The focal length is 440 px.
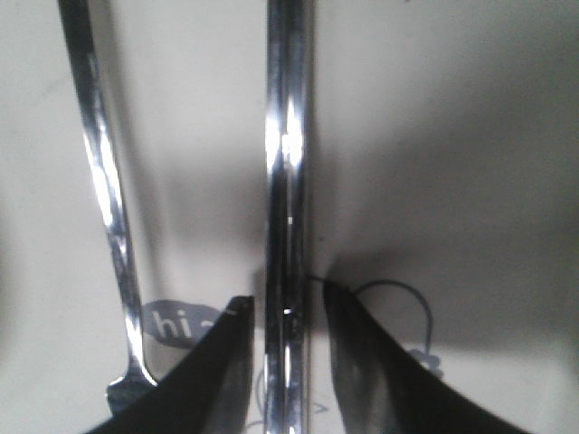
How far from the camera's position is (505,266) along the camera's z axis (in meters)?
0.113

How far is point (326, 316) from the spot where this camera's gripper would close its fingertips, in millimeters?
16

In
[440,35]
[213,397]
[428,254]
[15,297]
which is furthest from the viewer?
[15,297]

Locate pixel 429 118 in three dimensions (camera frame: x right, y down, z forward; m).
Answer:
(0.033, -0.020, 0.103)

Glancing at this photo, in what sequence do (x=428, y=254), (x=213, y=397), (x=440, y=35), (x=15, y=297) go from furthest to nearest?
(x=15, y=297) > (x=428, y=254) > (x=440, y=35) > (x=213, y=397)

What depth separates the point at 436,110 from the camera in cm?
10.2

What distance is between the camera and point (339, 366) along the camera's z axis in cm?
10.4

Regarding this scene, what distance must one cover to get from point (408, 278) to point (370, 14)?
0.218 feet

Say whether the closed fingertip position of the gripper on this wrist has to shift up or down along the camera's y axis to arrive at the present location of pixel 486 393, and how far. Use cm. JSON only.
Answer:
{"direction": "down", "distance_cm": 2.2}

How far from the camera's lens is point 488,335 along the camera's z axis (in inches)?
4.81

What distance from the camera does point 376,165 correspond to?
11.0 centimetres

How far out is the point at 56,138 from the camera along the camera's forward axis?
0.124 meters

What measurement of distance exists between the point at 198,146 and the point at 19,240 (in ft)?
0.230

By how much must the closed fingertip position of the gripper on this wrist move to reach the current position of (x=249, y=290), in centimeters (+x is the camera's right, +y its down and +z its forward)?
(-1.4, -0.7, 1.5)

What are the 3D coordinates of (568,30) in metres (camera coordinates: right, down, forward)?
(0.057, -0.036, 0.091)

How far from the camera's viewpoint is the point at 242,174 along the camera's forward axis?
11.8 centimetres

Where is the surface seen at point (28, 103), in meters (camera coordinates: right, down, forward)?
(-0.070, -0.028, 0.122)

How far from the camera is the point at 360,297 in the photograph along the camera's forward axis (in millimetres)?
125

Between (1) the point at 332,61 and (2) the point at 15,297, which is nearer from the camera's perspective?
(1) the point at 332,61

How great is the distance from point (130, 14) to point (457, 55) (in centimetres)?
7.6

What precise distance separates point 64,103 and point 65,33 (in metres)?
0.018

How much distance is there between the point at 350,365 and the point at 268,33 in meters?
0.075

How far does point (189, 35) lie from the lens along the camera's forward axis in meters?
0.106

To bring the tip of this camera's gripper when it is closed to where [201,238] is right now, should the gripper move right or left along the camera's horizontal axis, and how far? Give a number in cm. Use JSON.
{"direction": "left", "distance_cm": 2.7}

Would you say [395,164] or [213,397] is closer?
[213,397]

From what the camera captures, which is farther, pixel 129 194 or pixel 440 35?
pixel 129 194

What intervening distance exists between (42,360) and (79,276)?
0.043 metres
